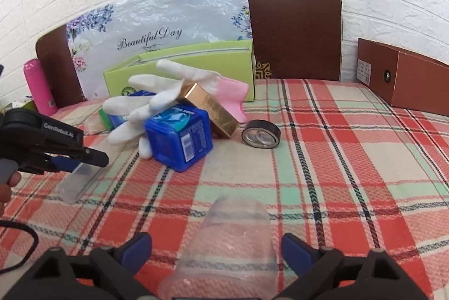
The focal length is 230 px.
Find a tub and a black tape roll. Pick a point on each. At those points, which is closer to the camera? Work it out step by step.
Tub: pixel (181, 140), depth ≈ 23.2 cm
Black tape roll: pixel (261, 134), depth ≈ 26.8 cm
Compare the depths: 23.2 < 26.8
Answer: tub
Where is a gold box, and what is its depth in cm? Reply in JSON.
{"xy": [212, 107], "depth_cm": 26.8}
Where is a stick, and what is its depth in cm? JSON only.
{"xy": [79, 181], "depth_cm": 24.7}
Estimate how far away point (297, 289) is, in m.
0.06
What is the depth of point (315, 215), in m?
0.19
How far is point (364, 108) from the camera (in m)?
0.33
